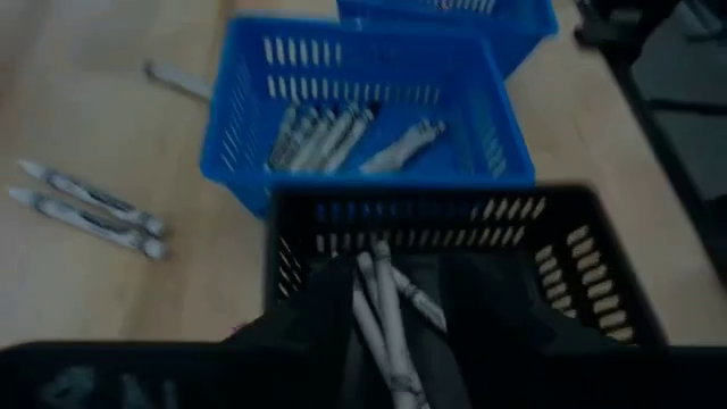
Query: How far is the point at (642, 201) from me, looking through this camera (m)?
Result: ~0.247 meters
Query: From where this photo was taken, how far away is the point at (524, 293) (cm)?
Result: ~20.2 centimeters
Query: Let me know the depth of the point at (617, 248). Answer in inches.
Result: ~6.2 inches
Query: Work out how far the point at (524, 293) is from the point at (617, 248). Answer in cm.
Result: ~5.8 centimeters
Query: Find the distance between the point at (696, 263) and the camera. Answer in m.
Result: ~0.228 meters
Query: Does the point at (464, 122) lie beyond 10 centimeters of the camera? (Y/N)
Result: Y
